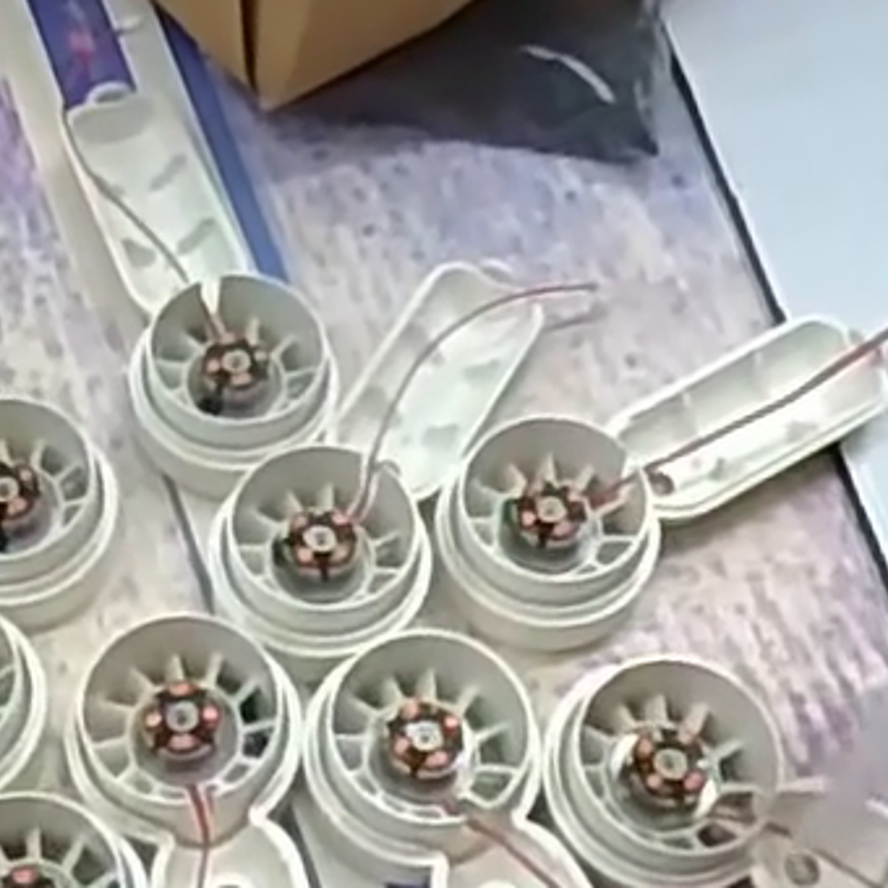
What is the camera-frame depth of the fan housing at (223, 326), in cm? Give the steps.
Edge pixels: (122, 88), (249, 469)
Physical size parallel to the image plane ≈ 9.8 cm
Size in the image = sqrt((249 - 122)^2 + (469 - 88)^2) = 402 px
Focal length ≈ 1660 px
Distance = focal length * physical size / size in the image = 1660 * 9.8 / 402 = 40.5 cm
